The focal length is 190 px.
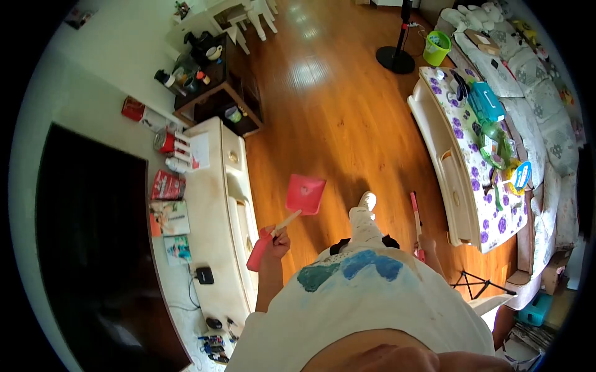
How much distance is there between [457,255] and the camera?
3.501 feet

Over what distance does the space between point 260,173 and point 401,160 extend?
3.545 feet

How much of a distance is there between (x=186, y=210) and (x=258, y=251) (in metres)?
0.82

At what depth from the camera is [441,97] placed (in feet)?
2.61

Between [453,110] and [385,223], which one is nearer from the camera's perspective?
[453,110]

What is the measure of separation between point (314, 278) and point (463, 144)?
1070mm

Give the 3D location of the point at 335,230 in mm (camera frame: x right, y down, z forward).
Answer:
(236, 257, 1253)

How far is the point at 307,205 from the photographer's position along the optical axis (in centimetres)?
116.6

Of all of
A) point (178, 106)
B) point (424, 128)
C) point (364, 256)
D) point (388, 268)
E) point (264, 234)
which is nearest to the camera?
point (388, 268)

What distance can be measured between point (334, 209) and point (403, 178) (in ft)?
1.87

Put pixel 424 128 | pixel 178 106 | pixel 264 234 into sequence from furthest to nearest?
pixel 424 128
pixel 178 106
pixel 264 234

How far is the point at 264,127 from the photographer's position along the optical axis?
1.51 m

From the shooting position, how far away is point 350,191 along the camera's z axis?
1.30m

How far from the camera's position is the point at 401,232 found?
1166 mm

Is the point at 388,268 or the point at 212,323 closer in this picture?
the point at 388,268

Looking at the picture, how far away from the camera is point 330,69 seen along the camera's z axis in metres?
1.44

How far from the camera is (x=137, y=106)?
2.331ft

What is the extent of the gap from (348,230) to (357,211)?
7.15 inches

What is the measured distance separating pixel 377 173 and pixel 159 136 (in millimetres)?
1456

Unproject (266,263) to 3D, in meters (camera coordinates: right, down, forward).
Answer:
(-0.087, 0.185, 0.463)

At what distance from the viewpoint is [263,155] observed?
4.831ft

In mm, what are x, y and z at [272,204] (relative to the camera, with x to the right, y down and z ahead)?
(-206, 91, 1387)
